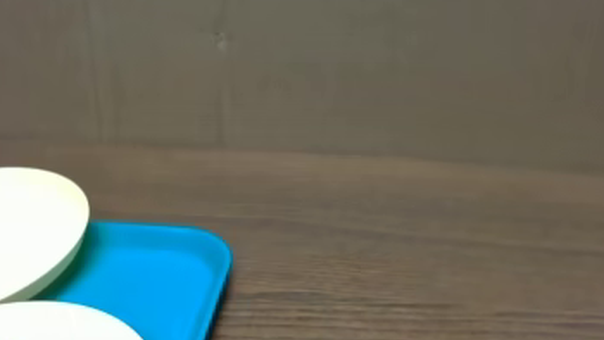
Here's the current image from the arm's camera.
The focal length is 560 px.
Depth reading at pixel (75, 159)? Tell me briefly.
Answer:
Maybe 61.4 centimeters.
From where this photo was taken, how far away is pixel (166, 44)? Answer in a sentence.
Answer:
That's 61.2 centimeters.
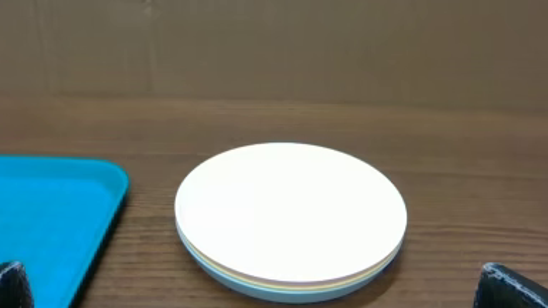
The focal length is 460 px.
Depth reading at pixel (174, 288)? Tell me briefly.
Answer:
Maybe 33.5 centimeters.
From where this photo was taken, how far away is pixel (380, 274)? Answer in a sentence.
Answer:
That's 35.7 centimeters.
